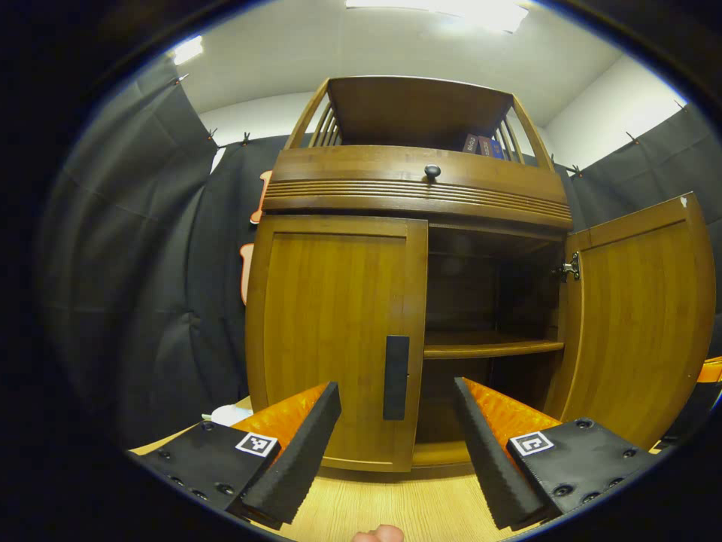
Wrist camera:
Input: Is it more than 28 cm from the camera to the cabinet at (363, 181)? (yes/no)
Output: yes
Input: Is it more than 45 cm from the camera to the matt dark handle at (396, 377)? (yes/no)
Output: no
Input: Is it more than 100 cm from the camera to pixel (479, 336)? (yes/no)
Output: no
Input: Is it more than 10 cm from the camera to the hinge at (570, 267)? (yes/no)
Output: yes
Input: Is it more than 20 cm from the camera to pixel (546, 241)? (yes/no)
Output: yes
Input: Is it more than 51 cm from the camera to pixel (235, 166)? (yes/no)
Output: yes
